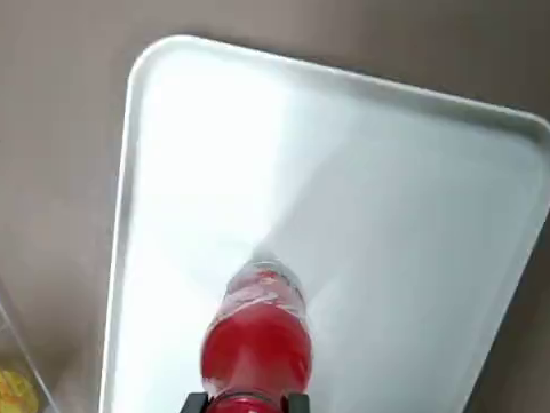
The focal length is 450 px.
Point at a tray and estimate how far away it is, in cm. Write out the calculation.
Position in the image: (401, 196)
Opposite edges: (115, 246), (516, 284)
Span in the image = sqrt((516 - 115)^2 + (284 - 246)^2) = 403 px
True span ≈ 27.4 cm
Distance = focal length * true span / span in the image = 450 * 27.4 / 403 = 30.6 cm
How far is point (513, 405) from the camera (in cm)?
33.1
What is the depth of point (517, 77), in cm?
25.8
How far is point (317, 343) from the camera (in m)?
0.32
